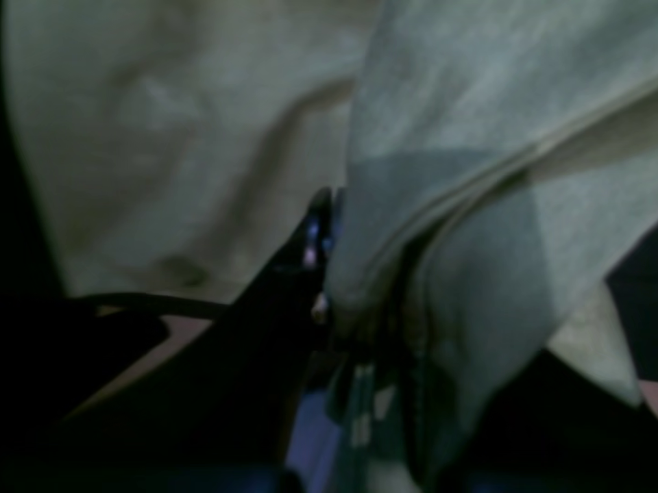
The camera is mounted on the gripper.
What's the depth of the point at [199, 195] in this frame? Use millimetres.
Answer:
Estimated at 191 mm.
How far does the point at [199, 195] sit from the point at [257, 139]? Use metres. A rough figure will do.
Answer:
Roughly 0.04 m in a straight line.
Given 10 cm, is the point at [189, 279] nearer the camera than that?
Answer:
no
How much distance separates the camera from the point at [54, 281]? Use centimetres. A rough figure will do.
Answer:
25 cm, roughly.
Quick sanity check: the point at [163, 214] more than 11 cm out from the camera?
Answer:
yes
